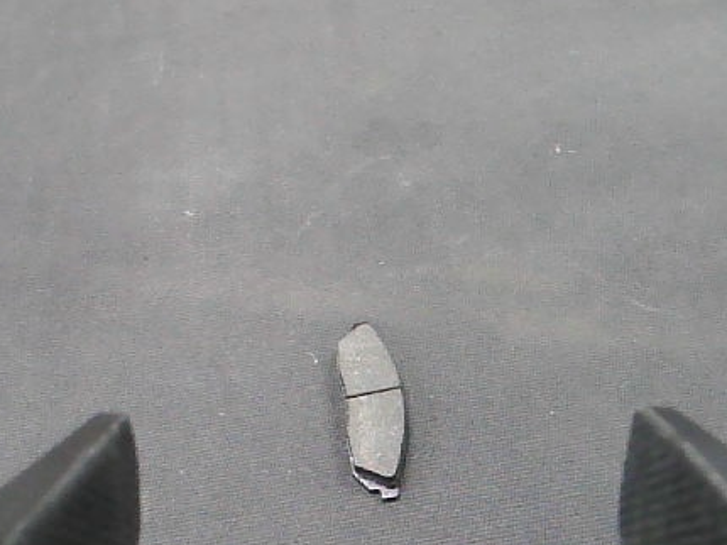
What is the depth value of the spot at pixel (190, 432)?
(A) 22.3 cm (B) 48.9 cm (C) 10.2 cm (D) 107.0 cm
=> B
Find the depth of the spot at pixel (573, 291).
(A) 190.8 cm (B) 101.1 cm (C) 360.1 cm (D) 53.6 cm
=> D
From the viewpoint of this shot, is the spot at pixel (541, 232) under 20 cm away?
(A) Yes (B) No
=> B
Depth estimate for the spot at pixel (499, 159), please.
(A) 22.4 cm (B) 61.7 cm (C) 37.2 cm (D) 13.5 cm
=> B
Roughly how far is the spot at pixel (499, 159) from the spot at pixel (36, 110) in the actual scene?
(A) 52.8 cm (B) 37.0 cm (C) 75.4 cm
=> B
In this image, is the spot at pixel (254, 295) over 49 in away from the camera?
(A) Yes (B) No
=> B
